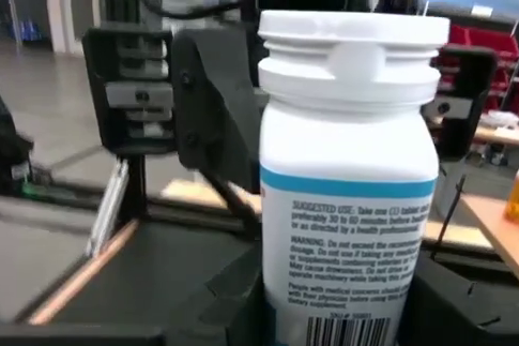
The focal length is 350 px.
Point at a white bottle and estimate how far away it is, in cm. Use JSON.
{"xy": [349, 79], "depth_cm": 6.7}
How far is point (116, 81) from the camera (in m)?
0.155
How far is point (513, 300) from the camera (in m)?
0.539
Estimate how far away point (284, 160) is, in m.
0.071
